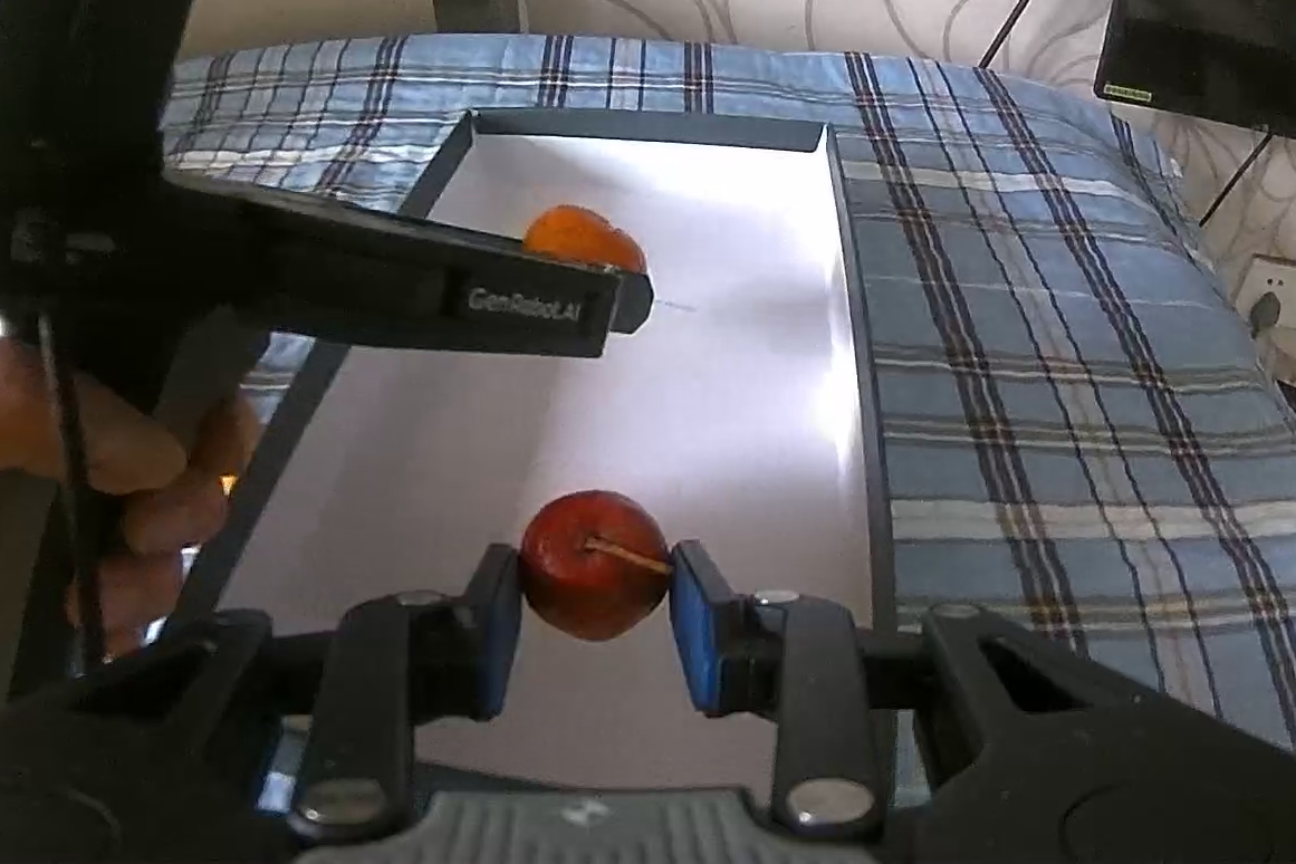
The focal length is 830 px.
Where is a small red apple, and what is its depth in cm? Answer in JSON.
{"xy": [591, 553], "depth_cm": 12.1}
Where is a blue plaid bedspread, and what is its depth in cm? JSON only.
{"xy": [1100, 467], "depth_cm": 25.3}
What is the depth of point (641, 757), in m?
0.193
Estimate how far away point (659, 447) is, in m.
0.271
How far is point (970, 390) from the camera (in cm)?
28.6
